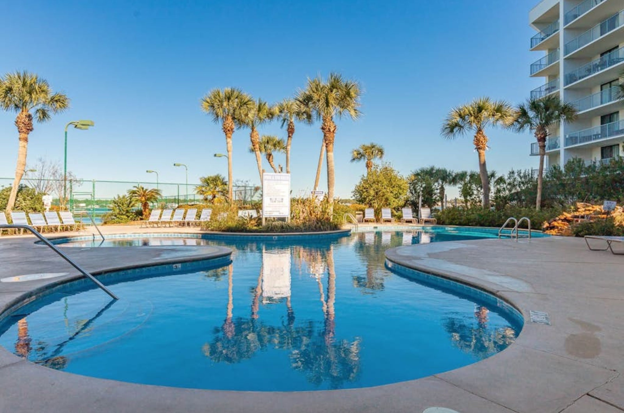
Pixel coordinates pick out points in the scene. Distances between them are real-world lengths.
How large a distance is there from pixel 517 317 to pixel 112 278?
20.0ft

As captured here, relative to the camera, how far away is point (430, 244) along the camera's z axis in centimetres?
988

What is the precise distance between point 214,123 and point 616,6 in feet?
86.2

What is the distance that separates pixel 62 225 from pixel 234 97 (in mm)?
11953

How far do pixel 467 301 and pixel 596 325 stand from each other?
176 cm

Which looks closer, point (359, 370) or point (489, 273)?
point (359, 370)

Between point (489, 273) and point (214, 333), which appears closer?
point (214, 333)

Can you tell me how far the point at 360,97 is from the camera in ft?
63.1

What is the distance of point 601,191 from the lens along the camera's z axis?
16.2m

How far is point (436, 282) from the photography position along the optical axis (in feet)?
19.1

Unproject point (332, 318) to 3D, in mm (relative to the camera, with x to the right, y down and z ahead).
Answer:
(239, 1314, 4238)

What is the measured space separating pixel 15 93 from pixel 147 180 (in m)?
8.69

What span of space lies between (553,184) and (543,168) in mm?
7805

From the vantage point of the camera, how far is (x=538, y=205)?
1777cm

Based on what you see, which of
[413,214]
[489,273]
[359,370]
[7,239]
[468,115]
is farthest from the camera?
[413,214]

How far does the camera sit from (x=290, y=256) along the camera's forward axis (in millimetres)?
9164

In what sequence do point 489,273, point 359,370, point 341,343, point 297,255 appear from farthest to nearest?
point 297,255 > point 489,273 > point 341,343 > point 359,370

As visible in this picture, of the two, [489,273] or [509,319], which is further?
[489,273]

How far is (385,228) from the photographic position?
1853cm

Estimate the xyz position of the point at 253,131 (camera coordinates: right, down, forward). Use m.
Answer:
(-4.01, -5.16, 24.80)

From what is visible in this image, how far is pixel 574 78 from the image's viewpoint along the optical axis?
83.3 feet

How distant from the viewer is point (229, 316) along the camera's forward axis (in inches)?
171

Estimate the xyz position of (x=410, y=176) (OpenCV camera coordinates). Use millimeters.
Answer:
(7071, -2147, 25969)
